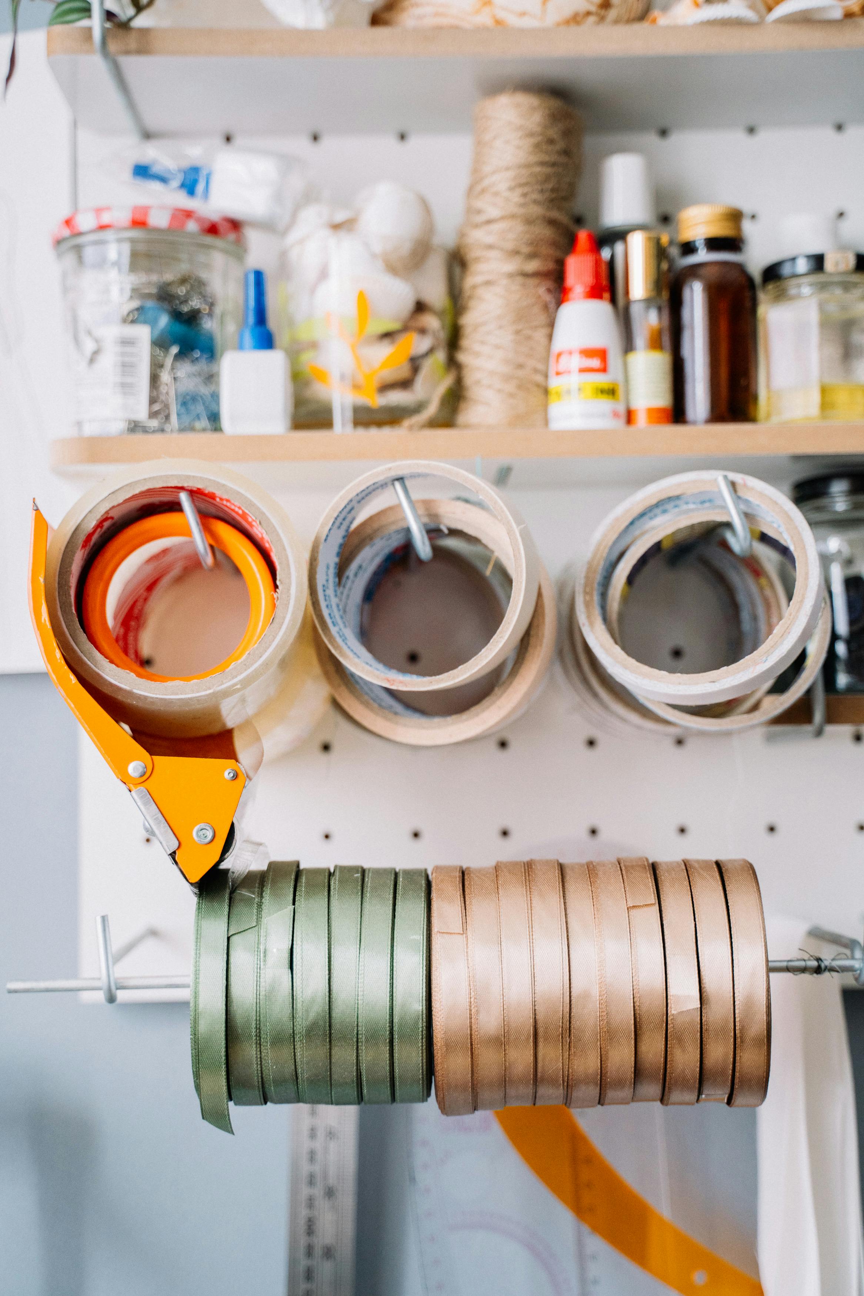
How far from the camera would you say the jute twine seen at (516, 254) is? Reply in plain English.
The camera depth at the jute twine seen at (516, 254) is 58.1 centimetres.
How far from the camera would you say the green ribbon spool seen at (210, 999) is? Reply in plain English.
The camera depth at the green ribbon spool seen at (210, 999) is 49.0 centimetres.
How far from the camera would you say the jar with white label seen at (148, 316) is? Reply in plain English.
The camera depth at the jar with white label seen at (148, 316) is 56.3 centimetres.
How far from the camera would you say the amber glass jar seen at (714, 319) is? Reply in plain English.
The camera depth at the amber glass jar seen at (714, 319) is 58.4 centimetres.
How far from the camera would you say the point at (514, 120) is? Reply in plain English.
The camera depth at the point at (514, 120) is 57.8 centimetres.
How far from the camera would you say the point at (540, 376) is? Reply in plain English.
The camera depth at the point at (540, 376) is 58.3 centimetres.
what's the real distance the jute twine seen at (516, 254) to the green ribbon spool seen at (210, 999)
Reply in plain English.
Straight-line distance, the jute twine seen at (516, 254) to the green ribbon spool seen at (210, 999): 37.4 centimetres.
